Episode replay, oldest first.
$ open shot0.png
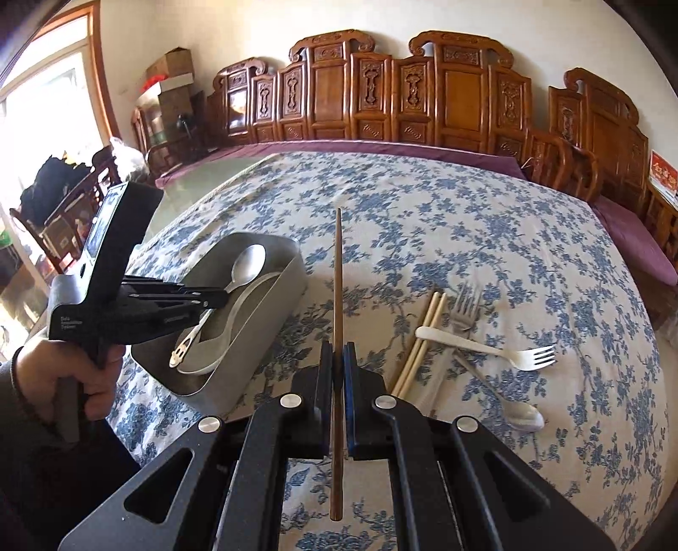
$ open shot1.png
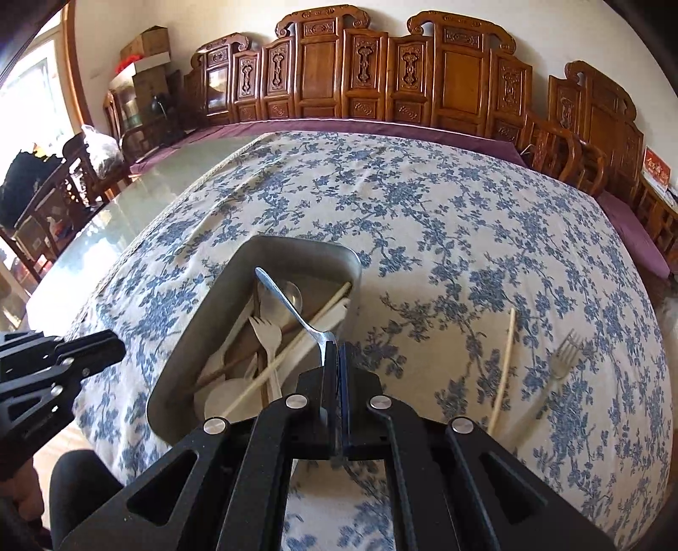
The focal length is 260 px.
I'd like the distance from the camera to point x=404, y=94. around 37.4 inches
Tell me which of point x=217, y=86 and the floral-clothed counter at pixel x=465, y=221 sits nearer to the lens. the floral-clothed counter at pixel x=465, y=221
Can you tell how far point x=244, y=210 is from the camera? around 15.1 inches
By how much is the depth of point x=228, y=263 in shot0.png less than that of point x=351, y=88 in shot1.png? 26.6 inches
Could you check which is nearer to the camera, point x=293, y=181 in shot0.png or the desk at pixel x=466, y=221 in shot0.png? the desk at pixel x=466, y=221 in shot0.png
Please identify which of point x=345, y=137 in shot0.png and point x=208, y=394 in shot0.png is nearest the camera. point x=208, y=394 in shot0.png
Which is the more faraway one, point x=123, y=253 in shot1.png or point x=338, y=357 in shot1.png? point x=123, y=253 in shot1.png
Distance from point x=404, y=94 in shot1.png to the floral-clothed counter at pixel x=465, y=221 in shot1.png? around 40.0 inches
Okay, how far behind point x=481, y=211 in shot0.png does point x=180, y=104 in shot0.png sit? around 36.6 inches
